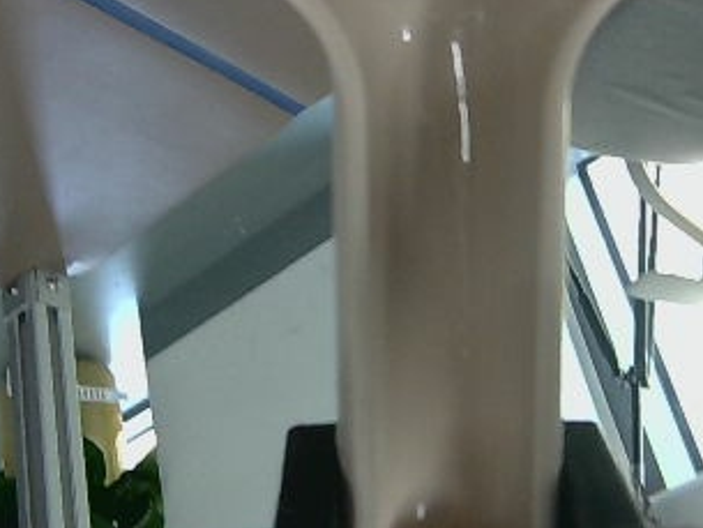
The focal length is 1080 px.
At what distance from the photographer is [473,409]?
0.145m

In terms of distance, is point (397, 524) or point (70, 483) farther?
point (70, 483)

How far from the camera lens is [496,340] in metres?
0.143

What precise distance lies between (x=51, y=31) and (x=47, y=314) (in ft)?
0.761

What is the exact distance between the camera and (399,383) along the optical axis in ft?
0.479

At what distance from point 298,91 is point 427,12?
0.465 metres

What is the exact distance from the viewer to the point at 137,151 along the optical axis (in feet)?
2.030

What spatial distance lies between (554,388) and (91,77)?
1.511 ft

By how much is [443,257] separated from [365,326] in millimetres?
14

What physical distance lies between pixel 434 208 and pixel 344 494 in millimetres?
40

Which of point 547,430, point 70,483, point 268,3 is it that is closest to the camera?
point 547,430

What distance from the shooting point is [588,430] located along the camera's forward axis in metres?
0.151

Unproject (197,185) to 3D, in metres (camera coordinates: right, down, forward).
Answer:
(-0.095, -0.048, 0.662)

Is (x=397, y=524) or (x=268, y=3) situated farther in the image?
(x=268, y=3)

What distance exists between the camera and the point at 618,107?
1.439 m

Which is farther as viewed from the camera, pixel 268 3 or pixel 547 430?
pixel 268 3

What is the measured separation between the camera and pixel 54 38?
526mm

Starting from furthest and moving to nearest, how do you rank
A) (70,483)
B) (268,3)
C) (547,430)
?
(70,483)
(268,3)
(547,430)

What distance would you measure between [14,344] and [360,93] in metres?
0.597

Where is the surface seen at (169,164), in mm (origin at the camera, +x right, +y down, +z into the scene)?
(-107, -59, 637)

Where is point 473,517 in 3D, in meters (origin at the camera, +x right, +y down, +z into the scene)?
(0.016, 0.034, 0.147)

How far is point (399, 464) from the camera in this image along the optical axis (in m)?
0.147

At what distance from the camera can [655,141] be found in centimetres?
152.9
